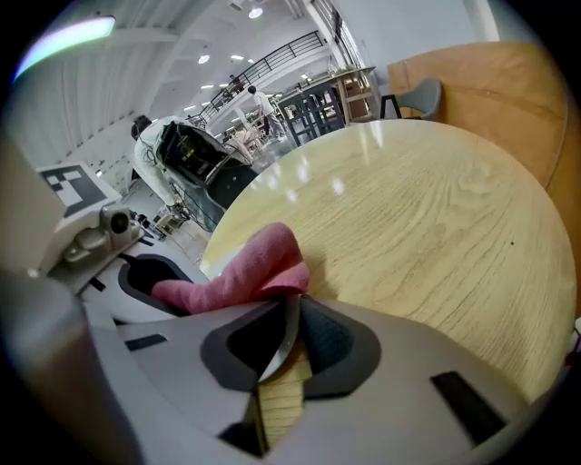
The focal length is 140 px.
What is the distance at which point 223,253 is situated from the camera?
216 millimetres

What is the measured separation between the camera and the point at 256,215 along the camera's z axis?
240 millimetres

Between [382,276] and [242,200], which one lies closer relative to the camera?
[382,276]

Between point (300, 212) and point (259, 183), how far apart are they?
0.655 ft

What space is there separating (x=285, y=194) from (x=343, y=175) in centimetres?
10.3

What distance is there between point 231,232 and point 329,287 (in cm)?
20.6

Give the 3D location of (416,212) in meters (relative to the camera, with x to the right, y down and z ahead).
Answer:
(0.121, -0.014, 0.106)

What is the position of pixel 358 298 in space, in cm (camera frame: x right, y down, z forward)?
(5.0, 5.5, 9.2)

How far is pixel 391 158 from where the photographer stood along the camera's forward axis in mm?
169

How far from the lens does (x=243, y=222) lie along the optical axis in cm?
24.5

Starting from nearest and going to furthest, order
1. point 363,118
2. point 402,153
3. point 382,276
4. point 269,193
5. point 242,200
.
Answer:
point 382,276 < point 402,153 < point 269,193 < point 242,200 < point 363,118

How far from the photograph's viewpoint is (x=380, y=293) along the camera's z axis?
85mm

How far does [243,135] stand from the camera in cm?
269.6

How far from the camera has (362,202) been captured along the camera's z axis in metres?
0.15

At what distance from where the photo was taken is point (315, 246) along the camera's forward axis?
141mm

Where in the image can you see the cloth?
(240, 277)

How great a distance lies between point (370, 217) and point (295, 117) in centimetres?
248.1

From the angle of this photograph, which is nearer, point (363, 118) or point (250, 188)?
point (250, 188)

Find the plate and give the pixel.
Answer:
(287, 328)
